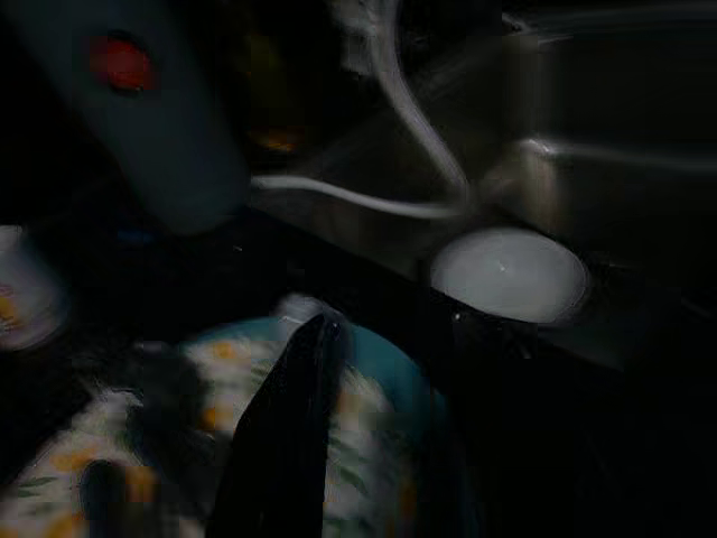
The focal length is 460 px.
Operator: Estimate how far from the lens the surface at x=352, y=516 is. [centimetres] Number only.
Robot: 18.3
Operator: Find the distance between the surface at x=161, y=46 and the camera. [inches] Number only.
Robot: 13.7
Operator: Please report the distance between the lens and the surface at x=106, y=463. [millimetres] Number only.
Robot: 221
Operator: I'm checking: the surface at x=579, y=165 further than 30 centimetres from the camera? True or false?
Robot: true
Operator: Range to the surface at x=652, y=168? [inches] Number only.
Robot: 23.6
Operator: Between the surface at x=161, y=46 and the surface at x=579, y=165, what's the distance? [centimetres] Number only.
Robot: 55.6
